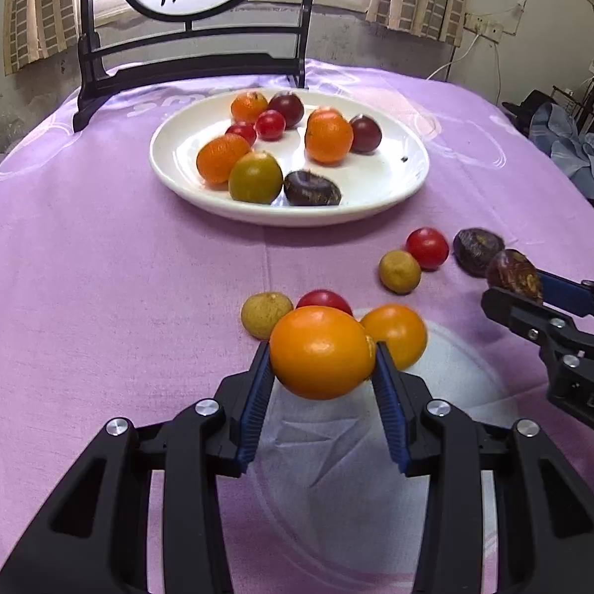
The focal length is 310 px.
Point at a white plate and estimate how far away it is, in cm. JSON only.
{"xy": [374, 182], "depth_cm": 26.2}
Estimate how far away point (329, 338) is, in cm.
10.0
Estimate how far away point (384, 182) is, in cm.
26.2
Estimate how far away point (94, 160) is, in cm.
24.5
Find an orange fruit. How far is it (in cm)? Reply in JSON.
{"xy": [321, 352], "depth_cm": 9.8}
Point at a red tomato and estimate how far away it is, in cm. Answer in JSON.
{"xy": [429, 247], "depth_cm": 19.9}
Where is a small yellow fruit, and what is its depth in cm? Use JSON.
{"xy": [399, 269], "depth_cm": 18.2}
